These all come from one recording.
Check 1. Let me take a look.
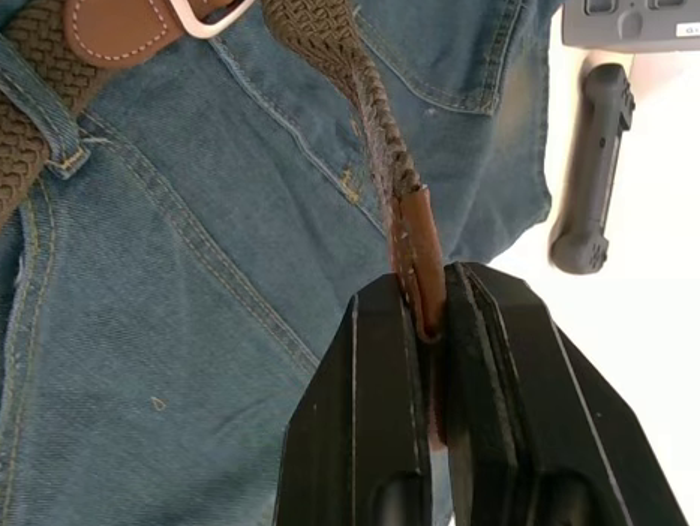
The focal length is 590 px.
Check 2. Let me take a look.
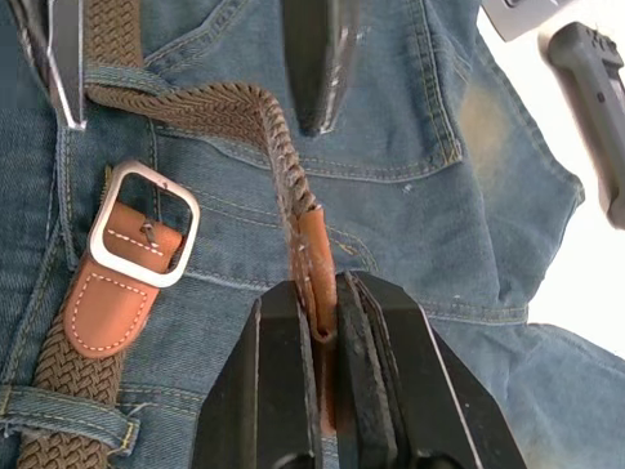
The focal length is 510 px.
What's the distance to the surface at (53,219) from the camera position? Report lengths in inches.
roughly 7.7 inches

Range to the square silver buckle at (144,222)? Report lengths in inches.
roughly 7.9 inches

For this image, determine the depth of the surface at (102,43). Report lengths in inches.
roughly 8.8 inches

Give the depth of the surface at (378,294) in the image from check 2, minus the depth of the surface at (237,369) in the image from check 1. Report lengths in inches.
-7.6 inches

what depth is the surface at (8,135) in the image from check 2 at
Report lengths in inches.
roughly 7.8 inches

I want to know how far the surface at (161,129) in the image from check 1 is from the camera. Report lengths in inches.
roughly 8.6 inches

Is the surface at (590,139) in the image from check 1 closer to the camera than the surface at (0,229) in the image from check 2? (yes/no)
no

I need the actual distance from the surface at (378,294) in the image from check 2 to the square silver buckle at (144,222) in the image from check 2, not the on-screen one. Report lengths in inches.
roughly 5.6 inches

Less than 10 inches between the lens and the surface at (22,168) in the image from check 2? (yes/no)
yes

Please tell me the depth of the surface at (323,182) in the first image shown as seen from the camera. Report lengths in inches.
roughly 11.2 inches

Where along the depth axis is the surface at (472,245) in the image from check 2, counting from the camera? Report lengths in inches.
roughly 13.0 inches

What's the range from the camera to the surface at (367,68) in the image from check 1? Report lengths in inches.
roughly 4.5 inches

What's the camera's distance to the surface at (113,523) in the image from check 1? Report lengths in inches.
roughly 9.5 inches

